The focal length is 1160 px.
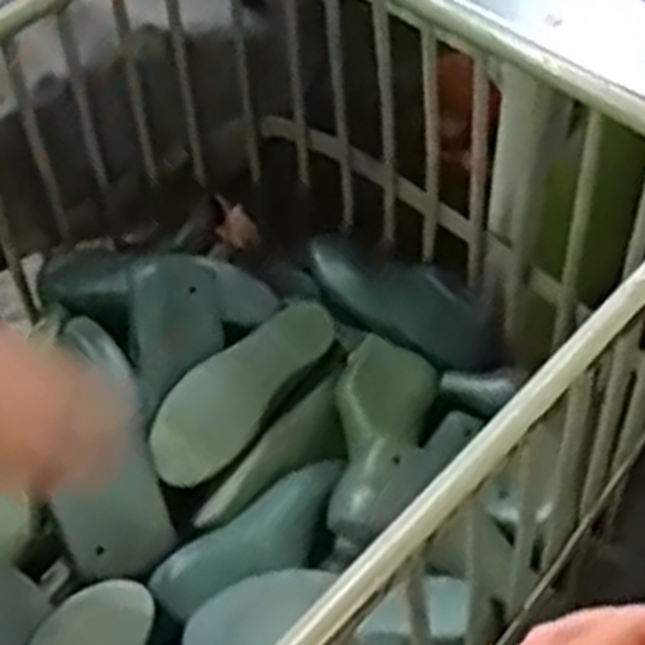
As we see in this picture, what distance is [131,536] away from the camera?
107.3 centimetres

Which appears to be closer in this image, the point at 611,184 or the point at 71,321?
the point at 611,184

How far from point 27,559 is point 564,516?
0.467 m

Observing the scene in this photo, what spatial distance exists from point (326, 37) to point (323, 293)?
0.292 metres

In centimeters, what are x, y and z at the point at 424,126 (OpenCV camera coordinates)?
(10.1, -19.4, 113.5)

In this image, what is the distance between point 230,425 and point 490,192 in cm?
34.6

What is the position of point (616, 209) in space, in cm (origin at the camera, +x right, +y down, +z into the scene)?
(26.2, -10.2, 102.9)

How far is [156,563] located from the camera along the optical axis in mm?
1077

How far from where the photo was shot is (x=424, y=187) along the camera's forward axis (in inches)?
47.51

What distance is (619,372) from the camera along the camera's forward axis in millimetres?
882

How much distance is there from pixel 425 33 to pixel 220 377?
390 mm

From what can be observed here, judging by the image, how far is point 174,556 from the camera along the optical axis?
1055mm

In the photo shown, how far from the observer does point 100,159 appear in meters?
1.218

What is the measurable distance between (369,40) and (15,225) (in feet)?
1.356

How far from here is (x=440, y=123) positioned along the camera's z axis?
44.09 inches

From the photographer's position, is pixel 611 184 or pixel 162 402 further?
pixel 162 402

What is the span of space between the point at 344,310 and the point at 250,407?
0.616 ft

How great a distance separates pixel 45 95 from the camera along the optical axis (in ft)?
3.558

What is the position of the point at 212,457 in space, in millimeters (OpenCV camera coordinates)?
(-105, 127, 1137)

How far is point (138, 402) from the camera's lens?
1129 mm
